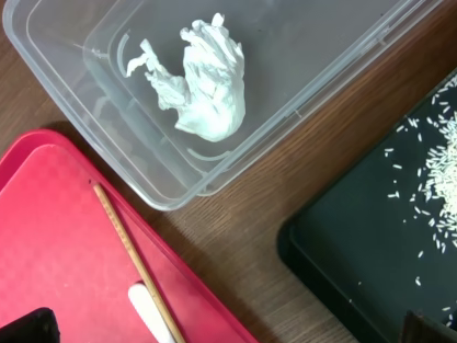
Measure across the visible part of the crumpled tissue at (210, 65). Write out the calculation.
Actual size ≈ 8.2 cm
Opposite edges: (163, 110), (236, 41)
Size in pixels = √((236 − 163)² + (110 − 41)²) = 100 px
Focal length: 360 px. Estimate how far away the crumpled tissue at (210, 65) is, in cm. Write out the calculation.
Depth = focal length × actual size / size in pixels = 360 × 8.2 / 100 = 29.5 cm
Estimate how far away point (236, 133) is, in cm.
31.7
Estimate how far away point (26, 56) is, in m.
0.243
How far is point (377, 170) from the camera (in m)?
0.298
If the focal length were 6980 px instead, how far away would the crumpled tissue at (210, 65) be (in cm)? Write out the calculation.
Depth = focal length × actual size / size in pixels = 6980 × 8.2 / 100 = 572.4 cm
